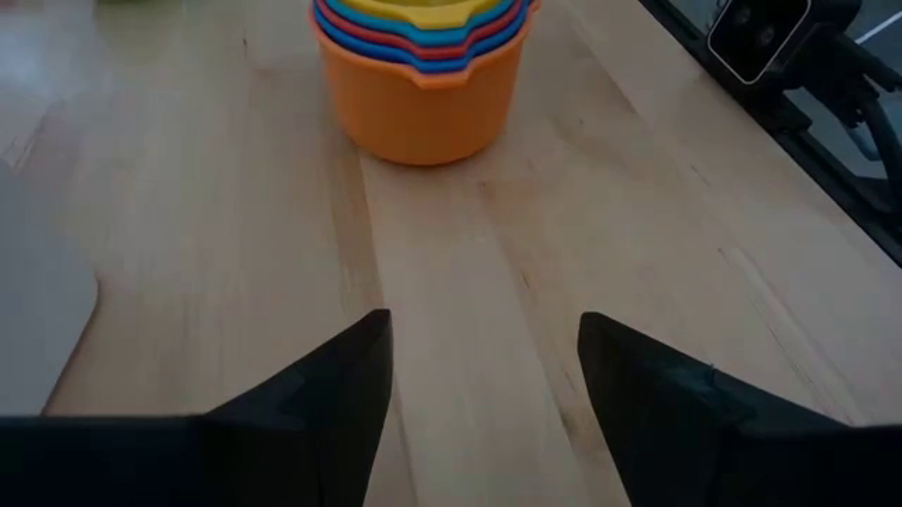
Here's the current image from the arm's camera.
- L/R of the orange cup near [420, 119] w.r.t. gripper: Left.
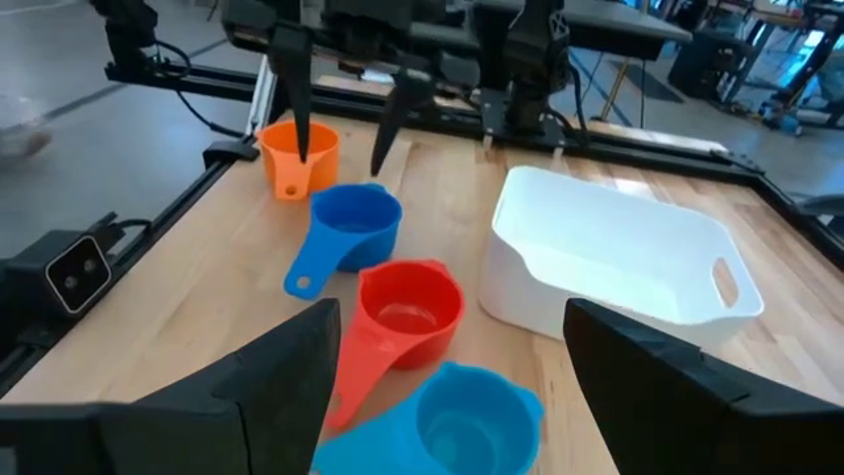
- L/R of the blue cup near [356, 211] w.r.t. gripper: Left.
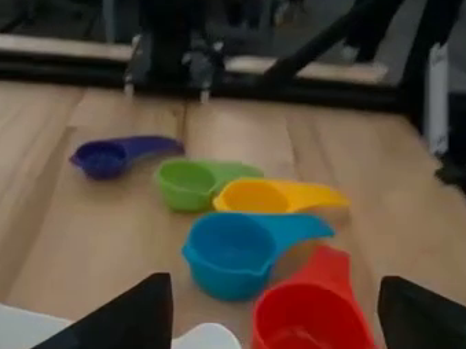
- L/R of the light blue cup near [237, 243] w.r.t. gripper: Left.
